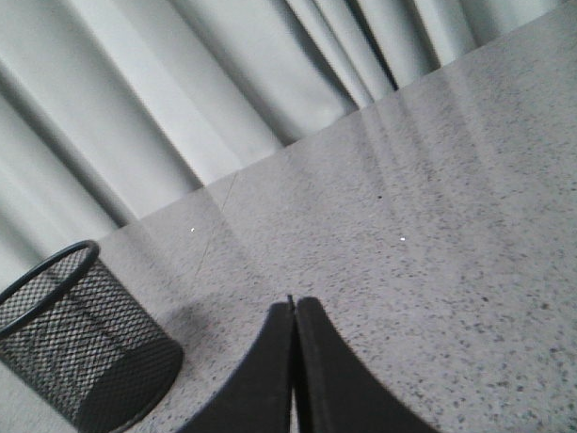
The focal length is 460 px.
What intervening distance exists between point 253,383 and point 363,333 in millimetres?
180

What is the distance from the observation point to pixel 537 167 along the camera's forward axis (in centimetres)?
28.9

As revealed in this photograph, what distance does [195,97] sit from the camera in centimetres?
59.6

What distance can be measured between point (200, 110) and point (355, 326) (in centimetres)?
43.0

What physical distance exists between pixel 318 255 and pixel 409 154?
5.19 inches

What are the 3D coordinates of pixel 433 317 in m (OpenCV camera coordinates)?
(0.073, 0.051, 0.231)

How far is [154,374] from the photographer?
0.294 m

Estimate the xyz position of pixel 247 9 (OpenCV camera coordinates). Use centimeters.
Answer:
(-5.1, -25.5, 57.0)

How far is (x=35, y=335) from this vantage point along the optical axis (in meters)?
0.249

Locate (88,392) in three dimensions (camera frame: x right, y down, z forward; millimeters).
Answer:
(-115, 102, 272)

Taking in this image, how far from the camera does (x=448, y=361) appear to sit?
0.205 meters

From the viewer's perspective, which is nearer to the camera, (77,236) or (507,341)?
(507,341)

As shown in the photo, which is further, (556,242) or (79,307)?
(79,307)

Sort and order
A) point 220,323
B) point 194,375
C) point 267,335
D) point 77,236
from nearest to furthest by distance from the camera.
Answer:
point 267,335 < point 194,375 < point 220,323 < point 77,236

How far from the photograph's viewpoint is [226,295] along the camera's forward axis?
1.180 feet

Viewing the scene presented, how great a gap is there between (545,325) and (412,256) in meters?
0.093

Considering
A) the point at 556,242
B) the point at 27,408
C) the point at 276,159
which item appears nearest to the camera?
the point at 556,242

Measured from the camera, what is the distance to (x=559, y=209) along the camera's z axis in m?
0.248

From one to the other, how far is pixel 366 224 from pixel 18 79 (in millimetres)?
507

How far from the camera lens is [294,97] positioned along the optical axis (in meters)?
0.626

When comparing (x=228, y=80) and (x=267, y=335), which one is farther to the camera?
(x=228, y=80)

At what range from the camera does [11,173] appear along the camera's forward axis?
647 mm

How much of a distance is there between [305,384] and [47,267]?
0.293 meters
